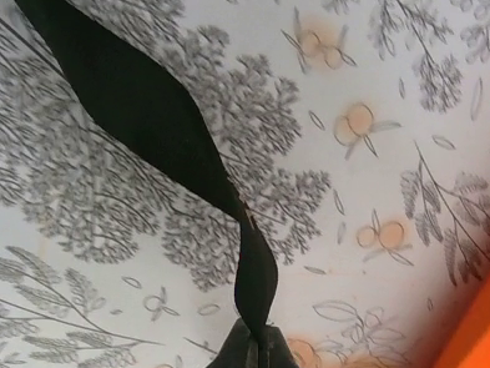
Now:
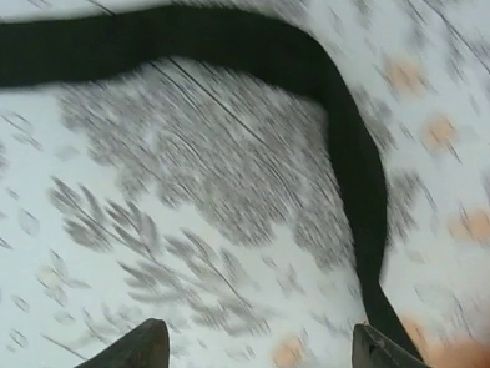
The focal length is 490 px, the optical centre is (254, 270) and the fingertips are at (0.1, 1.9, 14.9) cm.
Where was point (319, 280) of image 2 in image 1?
[197, 298]
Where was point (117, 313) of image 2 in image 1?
out of view
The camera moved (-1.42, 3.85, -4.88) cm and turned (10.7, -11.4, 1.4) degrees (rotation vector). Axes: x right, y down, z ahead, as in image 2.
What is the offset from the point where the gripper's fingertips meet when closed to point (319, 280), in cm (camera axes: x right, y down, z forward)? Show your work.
Match in image 1: (197, 298)
Lens distortion: small
Without the rotation = (197, 298) rotated by (-10.7, 11.4, -1.4) degrees = (297, 392)
Parallax in y = 392 - 280 = 112 px
Pixels from centre = 392 - 270 = 122 px
Depth = (focal length × move down - pixels from centre × move ahead) / parallax = (490 × 3.85 - 122 × (-4.88)) / 112 = (1886.5 - (-595.36)) / 112 = 2481.86 / 112 = 22.2 cm
Right of the camera = (x - centre x) × depth / focal length = (319 - 254) × 22.2 / 490 = 2.9 cm
Down from the camera = (y - centre y) × depth / focal length = (280 - 270) × 22.2 / 490 = 0.5 cm
Offset = (right, down, depth) - fingertips = (2.9, 0.5, 22.2) - (0.1, 1.9, 14.9) = (2.8, -1.4, 7.3) cm
Between the fingers? no
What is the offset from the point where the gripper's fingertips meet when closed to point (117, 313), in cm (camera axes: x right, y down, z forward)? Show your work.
Match in image 1: out of view, so can't triangulate
Depth by eye ≈ 20.8 cm
Right of the camera = (x - centre x) × depth / focal length = (117 - 254) × 20.8 / 490 = -5.8 cm
Down from the camera = (y - centre y) × depth / focal length = (313 - 270) × 20.8 / 490 = 1.8 cm
Offset = (right, down, depth) - fingertips = (-5.8, 1.8, 20.8) - (0.1, 1.9, 14.9) = (-5.9, -0.1, 5.9) cm
Between the fingers? no
